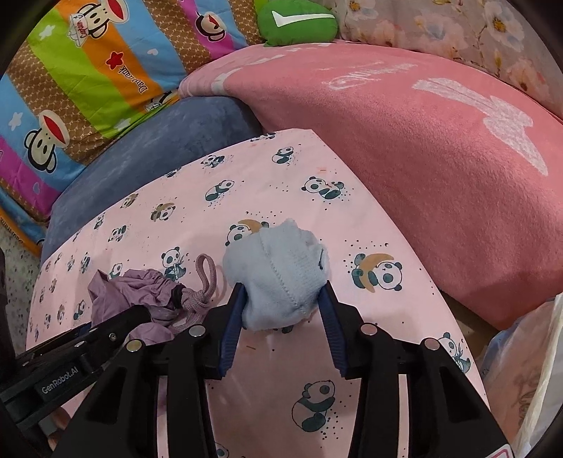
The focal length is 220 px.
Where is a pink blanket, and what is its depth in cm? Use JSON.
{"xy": [422, 158], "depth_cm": 18.7}
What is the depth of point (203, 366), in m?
0.062
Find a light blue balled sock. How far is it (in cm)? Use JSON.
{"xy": [277, 278], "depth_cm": 10.5}
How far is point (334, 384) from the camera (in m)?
0.096
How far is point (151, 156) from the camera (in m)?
0.391
